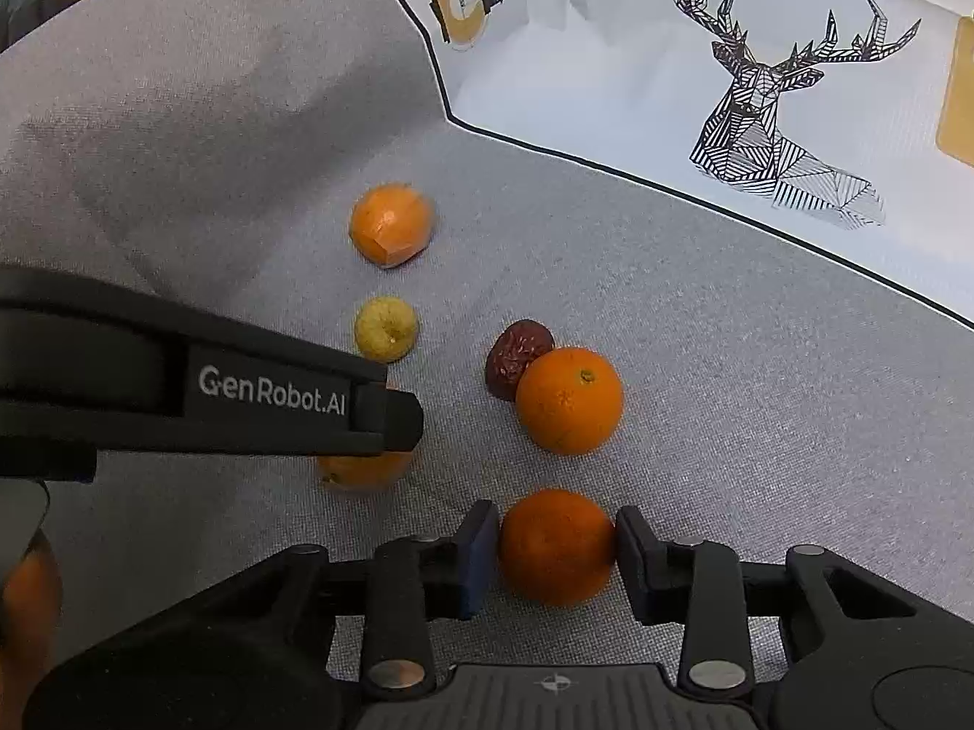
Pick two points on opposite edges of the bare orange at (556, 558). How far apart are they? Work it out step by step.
Physical span ≈ 3.1 cm
Edge pixels: (556, 488), (556, 607)
Span in pixels = 607 - 488 = 119 px
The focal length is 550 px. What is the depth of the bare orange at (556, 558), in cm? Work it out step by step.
Depth = focal length · physical span / span in pixels = 550 · 3.1 / 119 = 14.3 cm
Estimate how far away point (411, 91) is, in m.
0.276
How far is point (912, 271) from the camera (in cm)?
25.3
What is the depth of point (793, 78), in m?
0.295
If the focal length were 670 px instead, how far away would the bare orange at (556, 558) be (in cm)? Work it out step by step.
Depth = focal length · physical span / span in pixels = 670 · 3.1 / 119 = 17.5 cm
